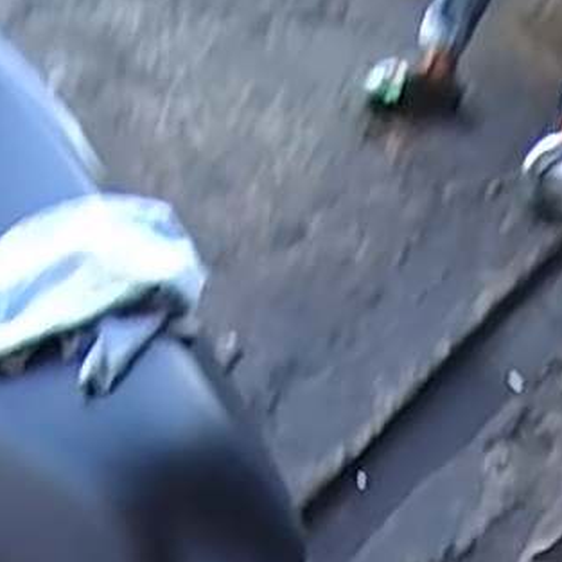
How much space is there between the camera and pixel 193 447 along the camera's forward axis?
0.743 meters

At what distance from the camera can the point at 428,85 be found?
6.762 ft

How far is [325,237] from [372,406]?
353 millimetres

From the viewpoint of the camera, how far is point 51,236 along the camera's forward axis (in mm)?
752

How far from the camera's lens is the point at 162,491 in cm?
74.2

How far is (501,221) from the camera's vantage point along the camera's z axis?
1.928 m

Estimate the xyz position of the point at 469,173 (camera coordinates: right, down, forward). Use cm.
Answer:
(32.2, -18.4, 200.0)

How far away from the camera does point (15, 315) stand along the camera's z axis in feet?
2.404

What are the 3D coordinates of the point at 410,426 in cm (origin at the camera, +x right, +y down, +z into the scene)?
(18.4, 20.9, 165.6)

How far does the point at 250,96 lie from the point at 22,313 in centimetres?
139.4

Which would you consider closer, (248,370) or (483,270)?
(248,370)

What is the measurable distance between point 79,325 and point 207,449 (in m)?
0.115

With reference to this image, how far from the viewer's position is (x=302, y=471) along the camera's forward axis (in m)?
1.555

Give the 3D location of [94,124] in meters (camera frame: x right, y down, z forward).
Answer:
(-0.320, -0.267, 1.975)

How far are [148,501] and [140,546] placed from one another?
0.034 meters

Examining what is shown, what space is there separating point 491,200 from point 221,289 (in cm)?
51.5

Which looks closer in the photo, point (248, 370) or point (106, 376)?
point (106, 376)

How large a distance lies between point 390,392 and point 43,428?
0.971m

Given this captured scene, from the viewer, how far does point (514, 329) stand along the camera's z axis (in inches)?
71.96

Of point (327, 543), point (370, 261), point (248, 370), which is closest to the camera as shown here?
point (327, 543)

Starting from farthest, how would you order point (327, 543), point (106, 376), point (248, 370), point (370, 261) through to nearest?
1. point (370, 261)
2. point (248, 370)
3. point (327, 543)
4. point (106, 376)

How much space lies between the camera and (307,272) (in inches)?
71.42

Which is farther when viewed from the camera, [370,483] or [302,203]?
[302,203]
